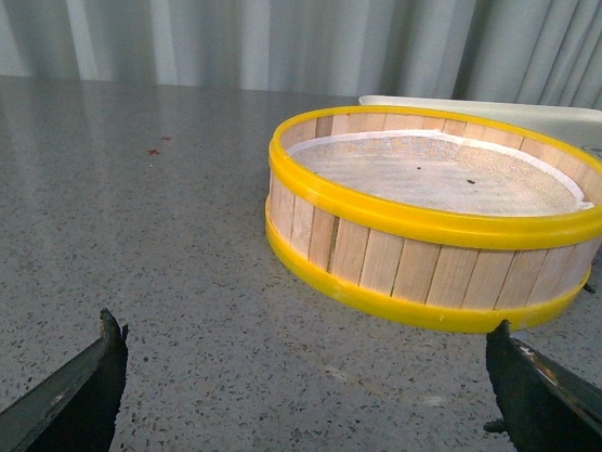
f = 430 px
Question: How far does the arm still need to advance before the fingertips are even with the basket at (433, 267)? (in cm) Reply in plain English.
Answer: 10.1 centimetres along the approach axis.

Question: aim check on the basket, tolerance 3 centimetres
Yes or no?
Answer: No.

